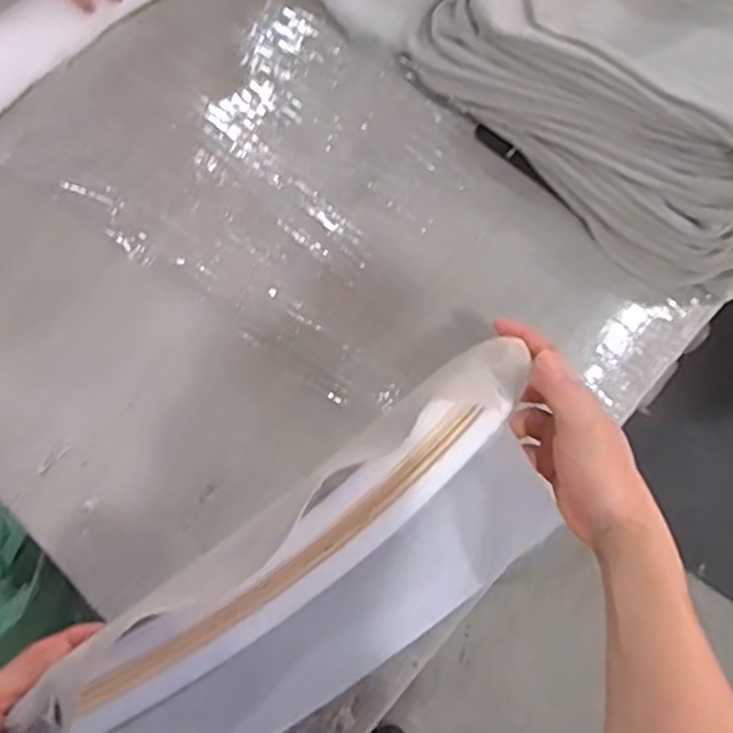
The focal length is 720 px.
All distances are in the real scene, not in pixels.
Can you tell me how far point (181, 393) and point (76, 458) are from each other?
0.419ft

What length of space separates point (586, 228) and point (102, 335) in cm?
58.4

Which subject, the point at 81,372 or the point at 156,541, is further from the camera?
the point at 81,372

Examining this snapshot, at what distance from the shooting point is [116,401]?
791mm

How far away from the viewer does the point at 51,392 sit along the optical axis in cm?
80.0

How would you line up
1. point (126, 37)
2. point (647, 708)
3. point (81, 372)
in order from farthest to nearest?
point (126, 37) > point (81, 372) > point (647, 708)

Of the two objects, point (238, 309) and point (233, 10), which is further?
point (233, 10)

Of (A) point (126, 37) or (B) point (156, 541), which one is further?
(A) point (126, 37)

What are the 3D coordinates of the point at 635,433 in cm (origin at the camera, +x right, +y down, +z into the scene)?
(58.8, 14.9, 156.3)

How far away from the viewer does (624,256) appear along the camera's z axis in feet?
2.663

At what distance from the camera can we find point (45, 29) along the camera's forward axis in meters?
0.967

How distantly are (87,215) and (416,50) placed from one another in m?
0.451

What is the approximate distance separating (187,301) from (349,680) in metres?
0.500

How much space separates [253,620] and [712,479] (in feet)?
4.283

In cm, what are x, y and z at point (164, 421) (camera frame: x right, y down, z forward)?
(-22.0, 6.1, 78.2)

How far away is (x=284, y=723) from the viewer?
1.543 feet

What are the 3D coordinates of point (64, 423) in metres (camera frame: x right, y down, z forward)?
(-0.330, 0.064, 0.782)

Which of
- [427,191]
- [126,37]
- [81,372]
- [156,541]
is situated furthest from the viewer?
[126,37]

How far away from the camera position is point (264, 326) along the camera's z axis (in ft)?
2.693

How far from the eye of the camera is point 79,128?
38.05 inches

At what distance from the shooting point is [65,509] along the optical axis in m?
0.737

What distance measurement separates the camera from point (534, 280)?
2.732ft

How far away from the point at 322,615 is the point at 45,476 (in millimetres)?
399
